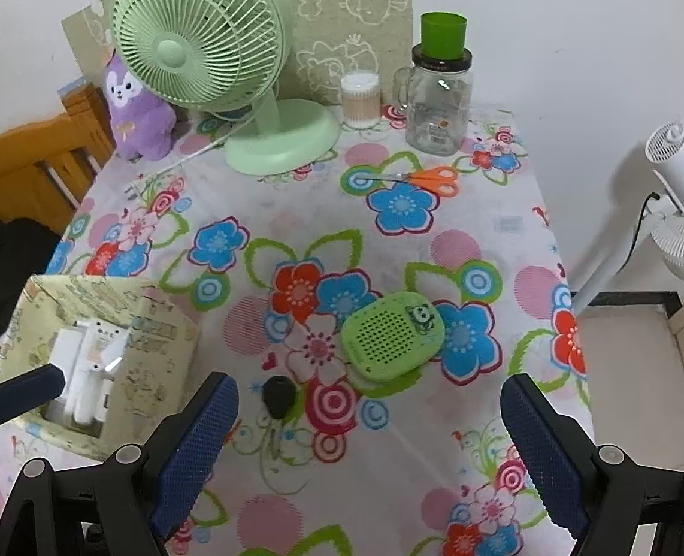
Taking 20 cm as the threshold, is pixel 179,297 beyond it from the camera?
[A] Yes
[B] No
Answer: [A] Yes
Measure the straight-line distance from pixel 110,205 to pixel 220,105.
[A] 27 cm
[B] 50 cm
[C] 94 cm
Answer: [A] 27 cm
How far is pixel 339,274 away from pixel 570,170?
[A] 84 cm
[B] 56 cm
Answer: [B] 56 cm
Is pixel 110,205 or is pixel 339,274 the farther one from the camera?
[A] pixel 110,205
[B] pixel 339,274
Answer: [A] pixel 110,205
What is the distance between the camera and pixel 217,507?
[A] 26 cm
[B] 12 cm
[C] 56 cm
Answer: [A] 26 cm
